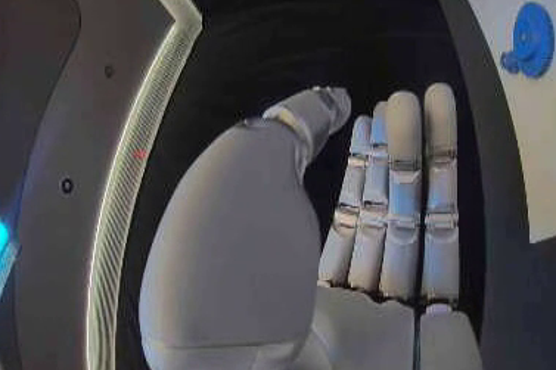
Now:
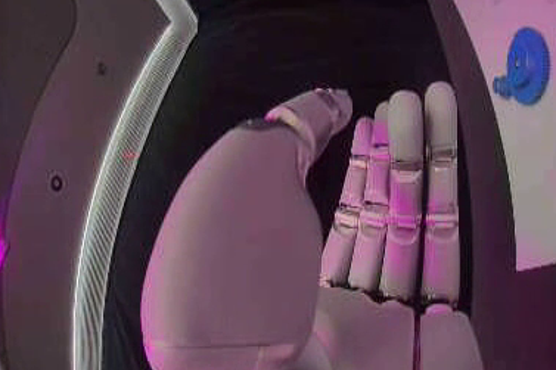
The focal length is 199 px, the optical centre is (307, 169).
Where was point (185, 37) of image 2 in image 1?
[190, 35]
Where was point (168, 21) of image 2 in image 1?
[173, 20]
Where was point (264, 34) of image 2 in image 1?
[269, 27]
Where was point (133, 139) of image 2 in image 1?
[141, 139]
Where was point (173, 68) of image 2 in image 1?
[179, 67]
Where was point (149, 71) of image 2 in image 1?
[155, 71]
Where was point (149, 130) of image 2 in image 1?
[157, 129]
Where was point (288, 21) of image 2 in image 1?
[292, 13]
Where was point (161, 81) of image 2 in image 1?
[167, 80]
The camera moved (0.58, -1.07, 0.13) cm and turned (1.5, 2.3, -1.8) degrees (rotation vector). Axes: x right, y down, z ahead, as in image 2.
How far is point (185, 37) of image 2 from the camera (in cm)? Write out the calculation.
Same point in image 1: (190, 35)
Lens distortion: too large to triangulate
Depth ≈ 129.2 cm
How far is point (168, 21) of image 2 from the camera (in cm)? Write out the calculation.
Same point in image 1: (173, 20)
Lens distortion: too large to triangulate
Depth ≈ 118.8 cm
